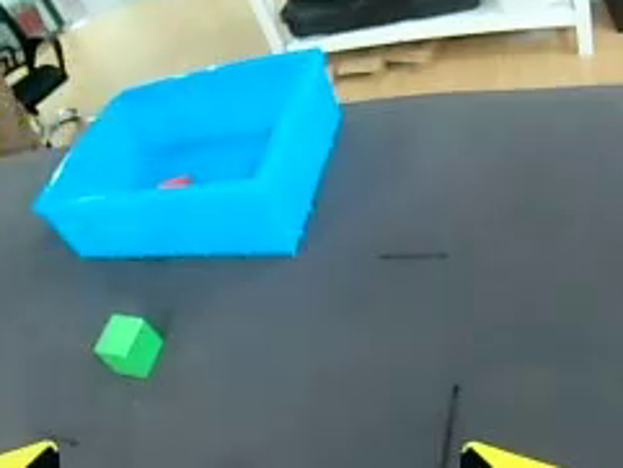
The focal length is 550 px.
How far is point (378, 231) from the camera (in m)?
0.371
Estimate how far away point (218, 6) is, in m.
2.924
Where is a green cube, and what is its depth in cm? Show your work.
Position in the image: (127, 345)
Edges: (101, 331), (159, 360)
Apparent size = sqrt((159 - 101)^2 + (360 - 331)^2) = 65 px
Actual size: about 4.5 cm
Depth = focal length * actual size / apparent size = 550 * 4.5 / 65 = 38.1 cm
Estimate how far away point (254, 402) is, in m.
0.319
